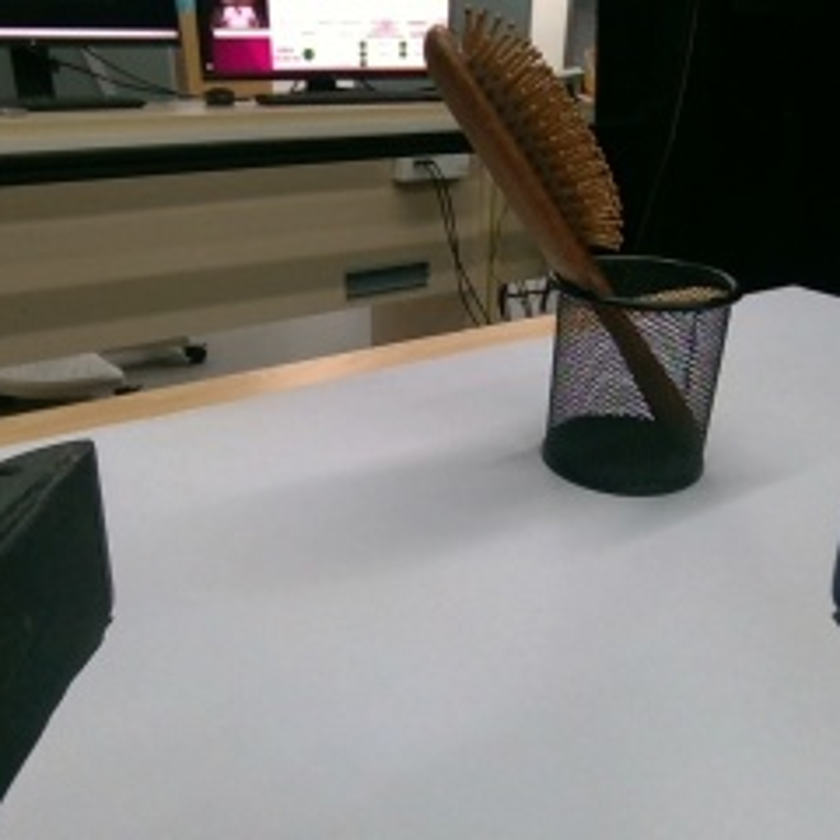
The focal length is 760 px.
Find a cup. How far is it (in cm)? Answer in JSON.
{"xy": [638, 341], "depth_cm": 33.8}
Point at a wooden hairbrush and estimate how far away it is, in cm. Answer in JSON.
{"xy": [519, 117], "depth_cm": 31.1}
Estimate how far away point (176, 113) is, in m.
1.397
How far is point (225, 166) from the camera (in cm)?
111.9
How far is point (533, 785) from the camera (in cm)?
22.0
